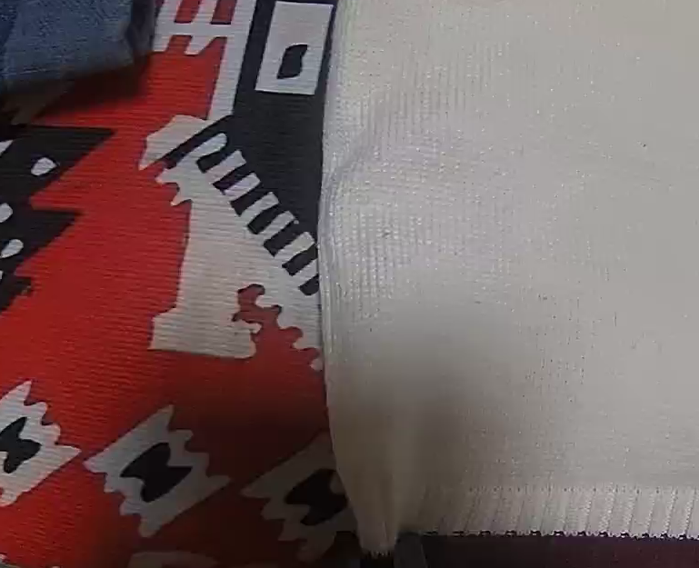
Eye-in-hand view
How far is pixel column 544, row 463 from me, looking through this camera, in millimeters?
Looks like 141 millimeters.

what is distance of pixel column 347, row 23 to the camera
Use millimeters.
Somewhere near 169 millimeters.

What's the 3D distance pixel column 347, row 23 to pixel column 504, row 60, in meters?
Somewhere around 0.041 meters.

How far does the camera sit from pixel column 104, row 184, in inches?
The camera is 6.8 inches from pixel column 104, row 184.

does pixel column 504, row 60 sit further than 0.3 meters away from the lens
no

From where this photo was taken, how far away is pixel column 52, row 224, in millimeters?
That's 171 millimeters.

